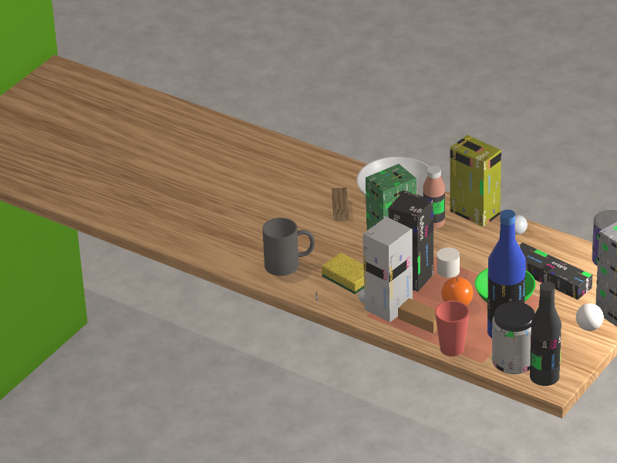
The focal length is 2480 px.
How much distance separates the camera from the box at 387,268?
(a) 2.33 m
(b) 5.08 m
(b) 5.08 m
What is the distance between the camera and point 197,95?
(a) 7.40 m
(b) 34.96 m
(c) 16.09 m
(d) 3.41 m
(a) 7.40 m
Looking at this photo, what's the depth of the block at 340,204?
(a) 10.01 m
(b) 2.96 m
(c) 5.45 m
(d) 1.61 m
(c) 5.45 m
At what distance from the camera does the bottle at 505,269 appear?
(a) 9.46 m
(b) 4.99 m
(b) 4.99 m
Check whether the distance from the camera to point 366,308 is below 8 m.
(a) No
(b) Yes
(b) Yes
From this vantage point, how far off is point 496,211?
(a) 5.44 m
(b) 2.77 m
(a) 5.44 m
